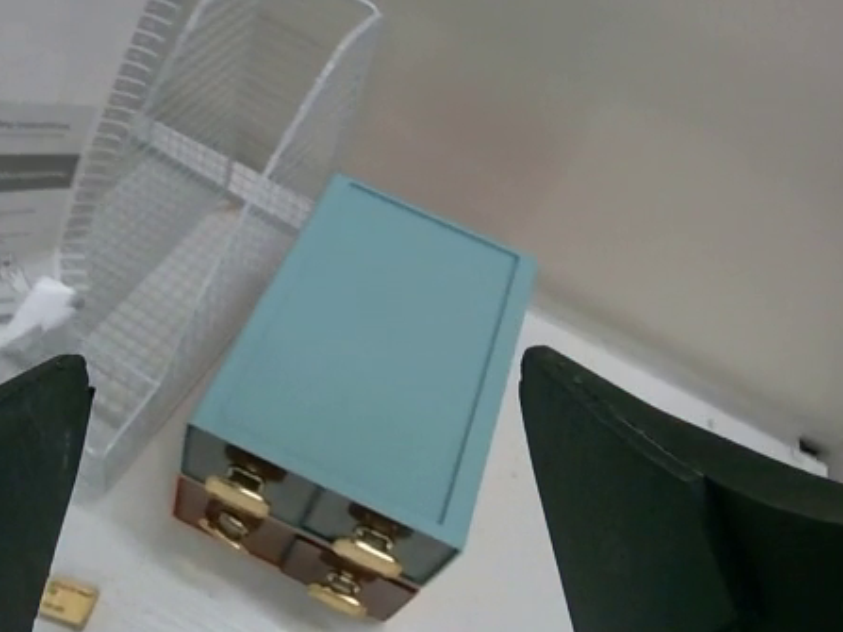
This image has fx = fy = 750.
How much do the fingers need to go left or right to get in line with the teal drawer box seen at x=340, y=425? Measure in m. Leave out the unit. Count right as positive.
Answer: +0.012
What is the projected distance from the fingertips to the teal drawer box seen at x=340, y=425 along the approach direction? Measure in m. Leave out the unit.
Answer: 0.122
